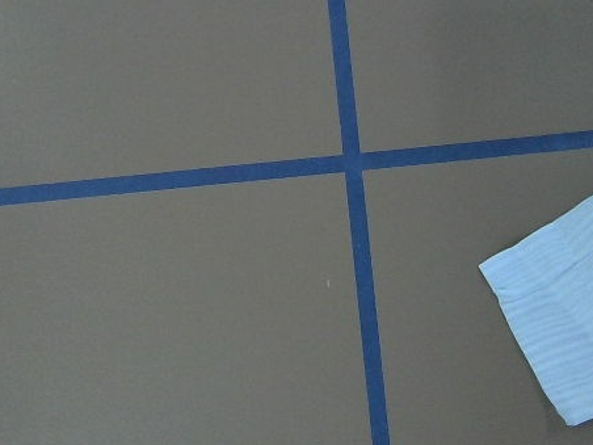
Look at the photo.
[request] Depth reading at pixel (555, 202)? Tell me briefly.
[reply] I'd estimate 13.8 inches.
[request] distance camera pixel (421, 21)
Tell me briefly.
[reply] I'd say 13.6 inches.
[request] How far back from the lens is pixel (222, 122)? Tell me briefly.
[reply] Roughly 13.6 inches.
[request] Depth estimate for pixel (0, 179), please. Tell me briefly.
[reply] Around 13.6 inches.
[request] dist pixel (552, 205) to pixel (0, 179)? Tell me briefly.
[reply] Just about 12.5 inches.
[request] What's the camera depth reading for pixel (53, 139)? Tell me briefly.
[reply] Close to 13.6 inches.
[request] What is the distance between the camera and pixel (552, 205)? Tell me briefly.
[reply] Depth: 13.8 inches.
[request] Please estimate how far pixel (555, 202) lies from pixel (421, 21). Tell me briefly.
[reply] About 5.0 inches.
